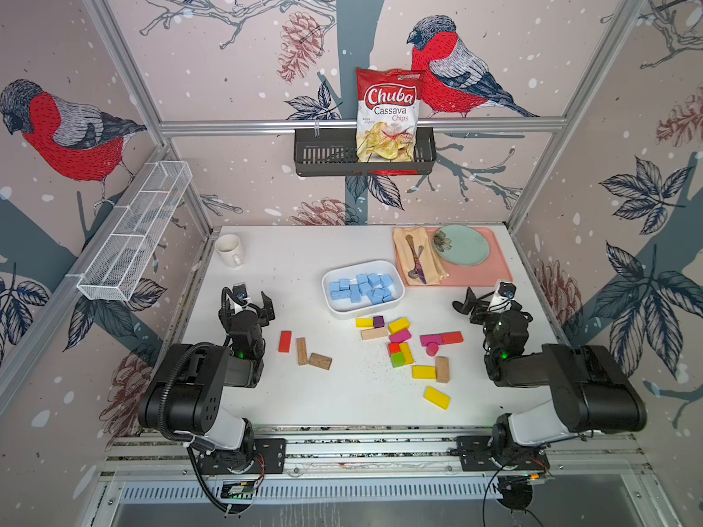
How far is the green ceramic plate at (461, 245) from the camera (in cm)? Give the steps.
Actual span ≈ 20.2 cm
Opposite edges: (433, 245), (489, 245)
Apparent span = 489 − 433 = 56 px
Focal length ≈ 320 px
Distance = focal length × actual span ÷ apparent span = 320 × 20.2 ÷ 56 = 115.4 cm
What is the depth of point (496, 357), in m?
0.732
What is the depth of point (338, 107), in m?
0.938
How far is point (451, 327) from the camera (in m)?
0.988
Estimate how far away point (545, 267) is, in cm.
108.5
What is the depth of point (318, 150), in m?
0.952
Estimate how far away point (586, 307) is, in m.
0.902
